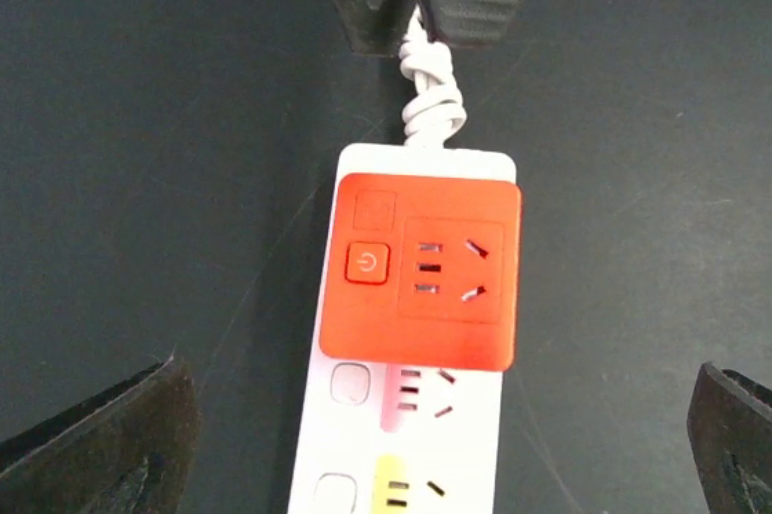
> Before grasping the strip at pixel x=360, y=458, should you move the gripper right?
no
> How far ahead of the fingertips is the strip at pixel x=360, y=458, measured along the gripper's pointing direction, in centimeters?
7
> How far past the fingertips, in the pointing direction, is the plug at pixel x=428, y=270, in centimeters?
7
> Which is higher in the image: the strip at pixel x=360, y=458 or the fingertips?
the fingertips
